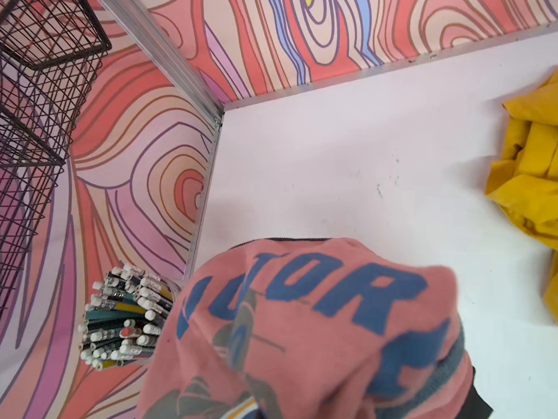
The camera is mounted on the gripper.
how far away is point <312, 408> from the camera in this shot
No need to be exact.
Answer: 61 mm.
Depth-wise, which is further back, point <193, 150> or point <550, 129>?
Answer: Point <193, 150>.
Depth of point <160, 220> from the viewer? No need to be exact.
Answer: 506 mm.
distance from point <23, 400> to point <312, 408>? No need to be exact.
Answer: 423 mm.
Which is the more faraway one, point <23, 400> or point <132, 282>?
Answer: Point <23, 400>.
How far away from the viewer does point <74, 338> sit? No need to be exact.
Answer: 371 mm.
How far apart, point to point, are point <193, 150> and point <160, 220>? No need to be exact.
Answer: 162 mm.
